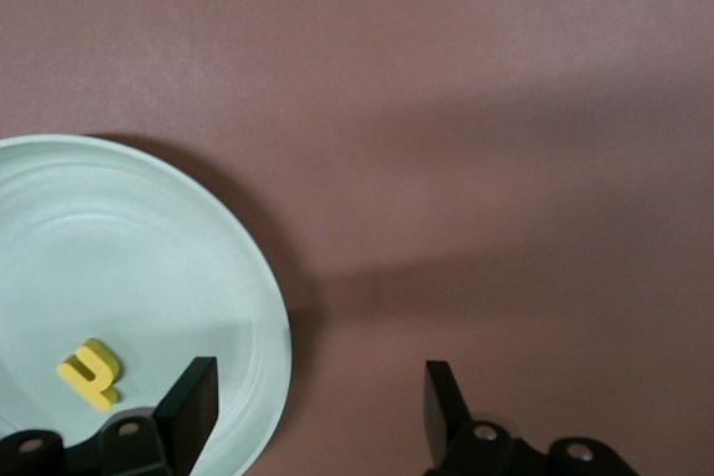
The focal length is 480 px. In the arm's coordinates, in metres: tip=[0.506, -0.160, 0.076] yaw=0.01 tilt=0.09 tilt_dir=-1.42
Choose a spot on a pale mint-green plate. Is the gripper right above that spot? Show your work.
Pale mint-green plate: pixel (25, 231)
Going straight down, the gripper lands at: (328, 304)
Gap right in the picture ≈ -0.148 m
Gap up in the picture ≈ 0.041 m
Picture right, in the arm's axes = (cos(yaw), sin(yaw)) = (cos(0.01), sin(0.01)) = (1.000, 0.010)
Picture up, in the arm's axes = (-sin(yaw), cos(yaw)) = (-0.010, 1.000)
Move = gap right * picture right + gap up * picture up = -0.148 * (1.000, 0.010) + 0.041 * (-0.010, 1.000) = (-0.148, 0.040) m
Target = tip + move = (0.506, -0.160) + (-0.148, 0.040) = (0.358, -0.120) m
Length of the move = sqrt((-0.148)^2 + 0.040^2) = 0.153 m
Lined up (within 0.02 m)? 0.153 >= 0.02, so no
